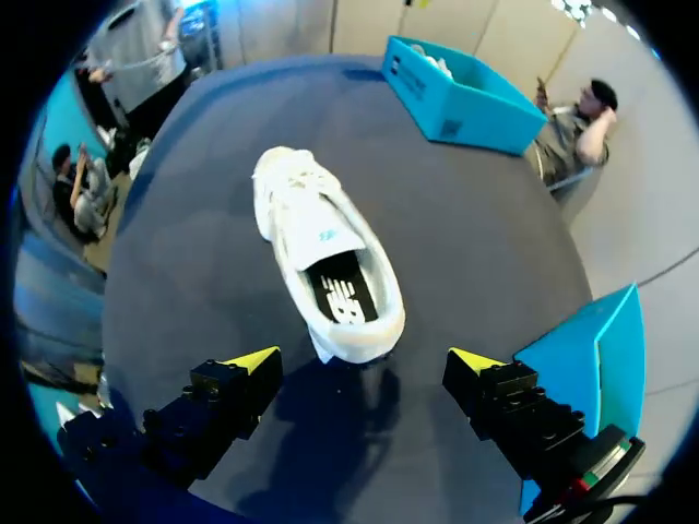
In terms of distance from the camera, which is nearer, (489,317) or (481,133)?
(489,317)

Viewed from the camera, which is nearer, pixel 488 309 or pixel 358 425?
pixel 358 425

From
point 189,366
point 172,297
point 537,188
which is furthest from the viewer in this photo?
point 537,188

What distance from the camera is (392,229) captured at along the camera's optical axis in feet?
1.00

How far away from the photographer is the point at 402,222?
0.31m

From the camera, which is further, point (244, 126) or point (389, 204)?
point (244, 126)

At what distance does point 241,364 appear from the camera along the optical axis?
0.282ft

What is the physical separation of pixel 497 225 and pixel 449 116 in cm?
21.8

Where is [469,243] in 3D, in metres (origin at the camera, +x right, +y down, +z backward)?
(0.155, -0.036, -0.318)

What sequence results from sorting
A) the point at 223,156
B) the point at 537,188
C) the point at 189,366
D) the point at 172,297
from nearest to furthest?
the point at 189,366 < the point at 172,297 < the point at 223,156 < the point at 537,188

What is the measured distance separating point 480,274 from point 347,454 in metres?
0.29

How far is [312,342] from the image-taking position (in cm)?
24.0

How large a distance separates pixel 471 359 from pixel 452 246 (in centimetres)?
24.3

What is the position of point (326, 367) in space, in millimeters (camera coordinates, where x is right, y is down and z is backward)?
(-42, 108, -233)

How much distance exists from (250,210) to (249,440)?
11.78 inches

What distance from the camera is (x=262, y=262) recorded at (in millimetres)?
265

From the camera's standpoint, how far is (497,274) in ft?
1.01

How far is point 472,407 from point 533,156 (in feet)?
4.23

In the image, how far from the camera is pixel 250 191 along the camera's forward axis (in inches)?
11.75

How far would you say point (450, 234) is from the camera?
31.9 centimetres

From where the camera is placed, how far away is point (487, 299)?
11.44 inches

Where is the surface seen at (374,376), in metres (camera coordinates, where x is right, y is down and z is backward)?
(0.010, 0.120, -0.236)

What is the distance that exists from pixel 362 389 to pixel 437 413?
99 millimetres
